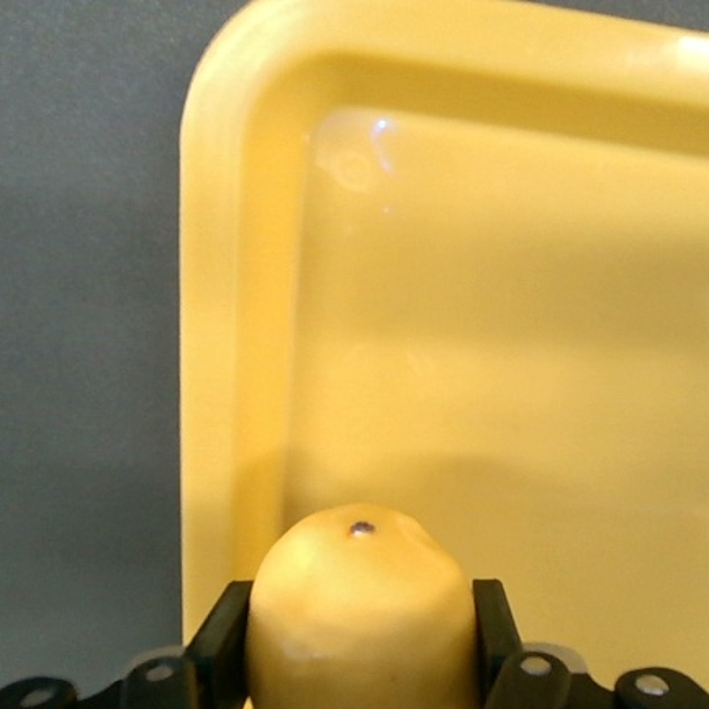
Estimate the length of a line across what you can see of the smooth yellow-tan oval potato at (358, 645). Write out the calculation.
Real span ≈ 4.8 cm
Edges: (246, 645), (474, 645)
Span in the image = 474 - 246 = 228 px
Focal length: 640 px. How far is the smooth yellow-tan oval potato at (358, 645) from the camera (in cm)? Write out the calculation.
Depth = focal length * real span / span in the image = 640 * 4.8 / 228 = 13.5 cm
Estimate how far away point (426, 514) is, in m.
0.208
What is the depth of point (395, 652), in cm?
12.4
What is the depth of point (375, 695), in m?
0.123
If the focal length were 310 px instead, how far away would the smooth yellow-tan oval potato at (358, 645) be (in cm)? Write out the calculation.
Depth = focal length * real span / span in the image = 310 * 4.8 / 228 = 6.5 cm
